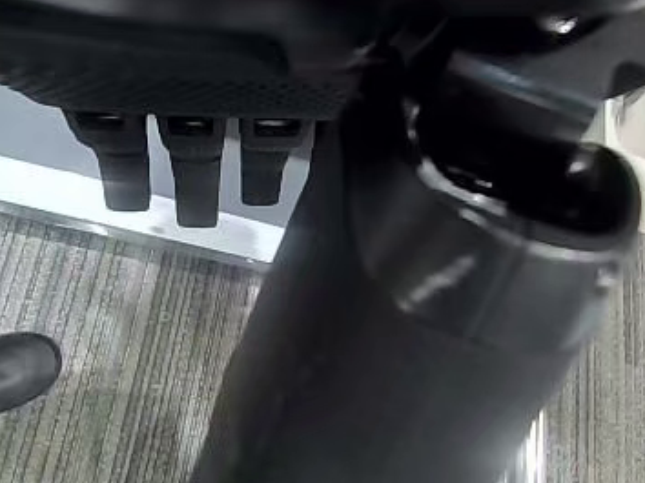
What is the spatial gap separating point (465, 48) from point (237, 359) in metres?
0.056

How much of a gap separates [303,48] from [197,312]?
56.5 centimetres

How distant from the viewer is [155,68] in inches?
2.46

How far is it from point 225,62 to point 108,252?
0.558 metres

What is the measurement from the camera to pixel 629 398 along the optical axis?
2.547ft

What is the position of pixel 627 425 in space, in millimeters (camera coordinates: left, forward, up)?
(-383, 766, -232)

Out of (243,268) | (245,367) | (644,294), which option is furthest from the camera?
(644,294)

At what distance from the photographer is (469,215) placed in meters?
0.055

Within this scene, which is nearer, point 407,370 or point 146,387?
point 407,370

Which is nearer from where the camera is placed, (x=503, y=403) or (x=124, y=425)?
(x=503, y=403)

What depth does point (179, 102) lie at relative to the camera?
0.077 m

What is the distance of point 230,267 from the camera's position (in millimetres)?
618

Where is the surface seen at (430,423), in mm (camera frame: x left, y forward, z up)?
(-12, 65, -20)

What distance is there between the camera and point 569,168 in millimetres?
63

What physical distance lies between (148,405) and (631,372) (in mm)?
622

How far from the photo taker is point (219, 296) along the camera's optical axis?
0.608 metres

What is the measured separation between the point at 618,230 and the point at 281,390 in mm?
42

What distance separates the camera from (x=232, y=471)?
3.22 inches

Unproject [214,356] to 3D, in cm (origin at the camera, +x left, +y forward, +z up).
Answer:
(11.9, 59.5, -12.5)

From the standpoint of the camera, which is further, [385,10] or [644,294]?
[644,294]

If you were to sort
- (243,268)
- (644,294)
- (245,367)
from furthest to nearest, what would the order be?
(644,294)
(243,268)
(245,367)

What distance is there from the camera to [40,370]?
499 mm

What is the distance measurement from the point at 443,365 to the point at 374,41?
3.5 cm
